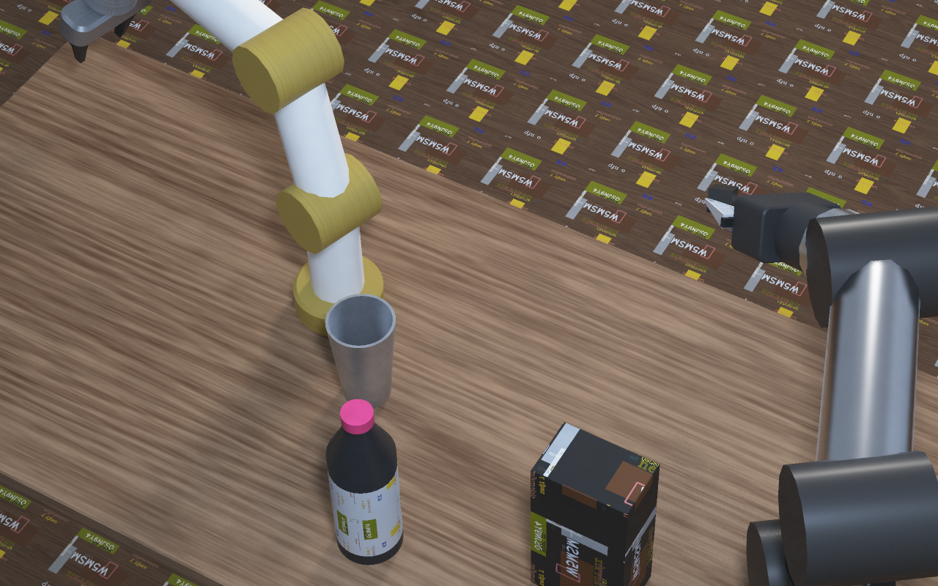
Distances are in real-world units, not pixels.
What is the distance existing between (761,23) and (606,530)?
2.186 meters

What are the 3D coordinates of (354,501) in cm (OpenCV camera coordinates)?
(-10.6, 19.2, 191.2)

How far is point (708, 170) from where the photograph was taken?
3.622 metres

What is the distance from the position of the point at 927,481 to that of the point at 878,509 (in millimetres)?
46

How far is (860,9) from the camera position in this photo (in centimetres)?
388.2

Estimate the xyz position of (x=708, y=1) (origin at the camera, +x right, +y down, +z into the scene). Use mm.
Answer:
(451, -548, 3906)

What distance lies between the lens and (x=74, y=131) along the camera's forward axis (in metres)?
2.384

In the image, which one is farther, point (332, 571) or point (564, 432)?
point (332, 571)

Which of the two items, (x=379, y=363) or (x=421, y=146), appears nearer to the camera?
(x=379, y=363)

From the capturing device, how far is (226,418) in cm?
211.0

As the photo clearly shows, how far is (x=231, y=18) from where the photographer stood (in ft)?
6.562

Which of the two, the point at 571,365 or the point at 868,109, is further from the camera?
the point at 868,109

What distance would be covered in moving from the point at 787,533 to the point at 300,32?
67.3cm

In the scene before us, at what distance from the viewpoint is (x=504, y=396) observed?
212.0cm

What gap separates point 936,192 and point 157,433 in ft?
6.163

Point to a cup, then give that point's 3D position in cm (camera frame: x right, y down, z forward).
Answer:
(363, 346), at (-10.3, 5.2, 202.3)

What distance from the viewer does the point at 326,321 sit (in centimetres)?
204.5

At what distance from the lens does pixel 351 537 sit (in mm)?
1961
